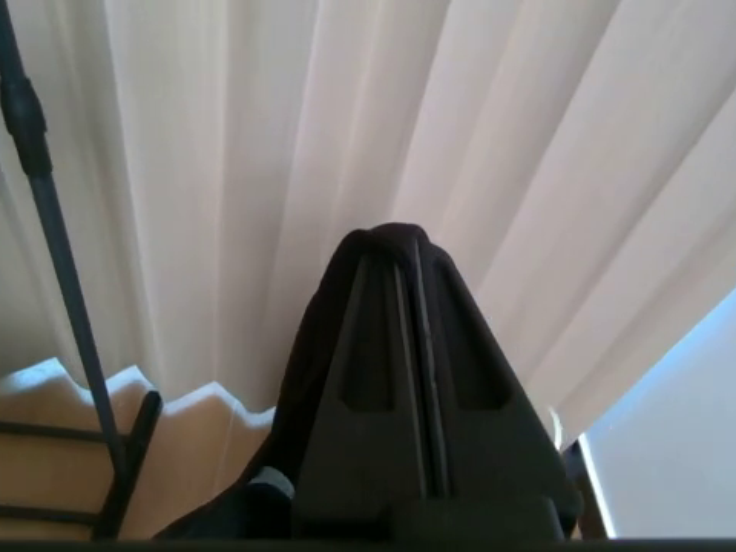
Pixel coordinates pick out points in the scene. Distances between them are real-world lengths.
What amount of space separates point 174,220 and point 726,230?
87.9 centimetres

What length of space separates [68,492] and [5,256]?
477 mm

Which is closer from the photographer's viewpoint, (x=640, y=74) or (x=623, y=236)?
(x=640, y=74)

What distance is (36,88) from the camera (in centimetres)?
67.9

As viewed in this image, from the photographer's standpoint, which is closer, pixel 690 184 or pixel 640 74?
pixel 640 74

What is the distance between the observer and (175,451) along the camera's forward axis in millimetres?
1089

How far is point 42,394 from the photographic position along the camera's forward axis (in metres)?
1.12

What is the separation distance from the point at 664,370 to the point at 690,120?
1.767ft

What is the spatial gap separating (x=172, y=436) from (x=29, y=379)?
13.91 inches

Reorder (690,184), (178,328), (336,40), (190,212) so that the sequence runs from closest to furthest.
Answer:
(336,40), (690,184), (190,212), (178,328)

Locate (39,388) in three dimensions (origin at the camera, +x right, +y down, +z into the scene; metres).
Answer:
(-0.746, 0.256, 1.125)

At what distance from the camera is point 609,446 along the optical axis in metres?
1.11

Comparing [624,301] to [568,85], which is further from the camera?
[624,301]

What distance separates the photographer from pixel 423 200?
0.77 meters

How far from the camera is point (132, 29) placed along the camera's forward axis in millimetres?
592

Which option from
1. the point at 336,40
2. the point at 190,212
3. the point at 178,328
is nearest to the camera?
the point at 336,40

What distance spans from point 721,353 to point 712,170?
351 mm

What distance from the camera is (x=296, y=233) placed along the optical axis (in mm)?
803

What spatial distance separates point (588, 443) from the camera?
3.916 feet

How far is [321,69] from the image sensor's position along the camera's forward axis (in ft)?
2.02

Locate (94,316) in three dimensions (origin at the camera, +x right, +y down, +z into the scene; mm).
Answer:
(-549, 81, 998)

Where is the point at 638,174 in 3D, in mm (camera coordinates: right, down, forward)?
(391, -147, 720)

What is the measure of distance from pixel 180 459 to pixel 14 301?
1.521 ft
